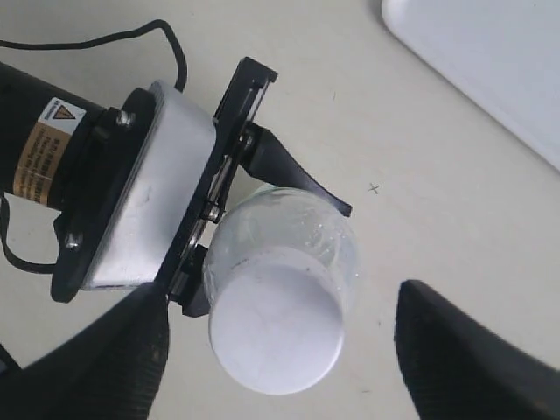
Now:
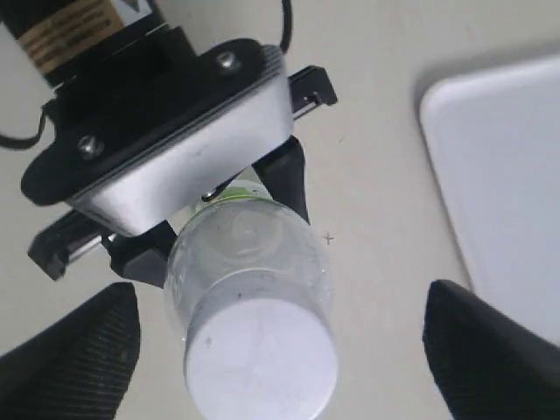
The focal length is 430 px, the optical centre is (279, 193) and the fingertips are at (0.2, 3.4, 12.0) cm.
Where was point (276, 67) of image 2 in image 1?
[161, 99]
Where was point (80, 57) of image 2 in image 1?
[56, 176]
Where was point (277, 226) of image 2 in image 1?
[275, 209]
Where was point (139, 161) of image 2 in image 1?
[108, 231]
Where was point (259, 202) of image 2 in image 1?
[259, 197]
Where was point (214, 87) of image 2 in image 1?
[128, 143]
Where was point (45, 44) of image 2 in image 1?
[29, 184]
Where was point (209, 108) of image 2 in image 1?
[133, 163]
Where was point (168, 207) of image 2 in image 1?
[157, 251]
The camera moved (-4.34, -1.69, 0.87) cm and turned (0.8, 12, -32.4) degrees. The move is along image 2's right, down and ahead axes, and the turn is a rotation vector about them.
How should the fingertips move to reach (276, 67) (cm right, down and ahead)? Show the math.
Same point in image 1: (161, 99)
Lens distortion: small
Corrected for the turn = (161, 99) rotated by (-0.8, -12, 32.4) degrees = (137, 22)
Shift in x = 137 − 276 = -139 px
Pixels from centre = 137 − 279 = -142 px
Depth = (focal length × move right − pixels from centre × move ahead) / shift = (430 × (-4.34) − (-142) × 0.87) / (-139) = (-1866.2 − (-123.54)) / (-139) = -1742.66 / (-139) = 12.5 cm
Right of the camera = (x − centre x) × depth / focal length = (276 − 279) × 12.5 / 430 = -0.1 cm
Down from the camera = (y − centre y) × depth / focal length = (67 − 193) × 12.5 / 430 = -3.7 cm
From the fingertips = (right, down, depth) − fingertips = (-0.1, -3.7, 12.5) − (0.2, 3.4, 12.0) = (-0.3, -7.1, 0.5) cm
Would closing now pinch that exact spot? no
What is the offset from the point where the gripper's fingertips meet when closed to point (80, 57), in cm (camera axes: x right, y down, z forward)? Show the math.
Same point in image 1: (56, 176)
Lens distortion: small
Corrected for the turn = (56, 176) rotated by (-0.8, -12, 32.4) degrees = (-17, 20)
Shift in x = -17 − 80 = -97 px
Pixels from centre = -17 − 279 = -296 px
Depth = (focal length × move right − pixels from centre × move ahead) / shift = (430 × (-4.34) − (-296) × 0.87) / (-97) = (-1866.2 − (-257.52)) / (-97) = -1608.68 / (-97) = 16.6 cm
Right of the camera = (x − centre x) × depth / focal length = (80 − 279) × 16.6 / 430 = -7.7 cm
Down from the camera = (y − centre y) × depth / focal length = (57 − 193) × 16.6 / 430 = -5.3 cm
From the fingertips = (right, down, depth) − fingertips = (-7.7, -5.3, 16.6) − (0.2, 3.4, 12.0) = (-7.9, -8.7, 4.6) cm
Would closing now pinch that exact spot? no
